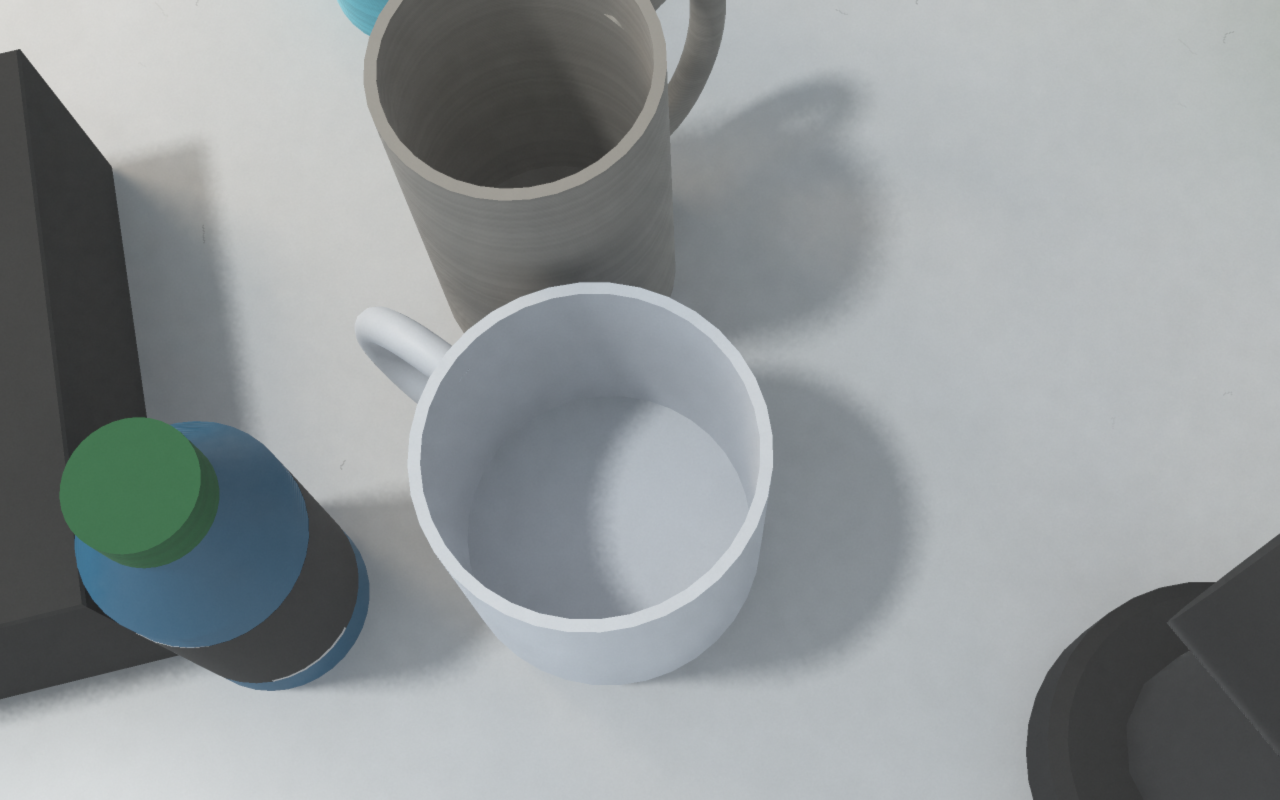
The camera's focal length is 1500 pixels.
Query: Would you say the mug seen at (587,473) sits under 20 centimetres away from the camera?
Result: nope
Query: Distance of the spot at pixel (519,167) from the lens? Reply in plain English.
Result: From the lens, the spot at pixel (519,167) is about 46.1 centimetres away.
Query: So how far away from us is the bottle seen at (213,551) in this picture? Reply in plain English.
Result: Seen from the camera, the bottle seen at (213,551) lies at a depth of 33.1 centimetres.
Query: How far from the camera would you say the spot at pixel (448,22) is? Reply in plain English.
Result: The range from the camera to the spot at pixel (448,22) is 37.9 centimetres.
Query: Compute the depth of the spot at pixel (669,649) in camera coordinates. Reply in plain English.
Result: Seen from the camera, the spot at pixel (669,649) lies at a depth of 38.3 centimetres.
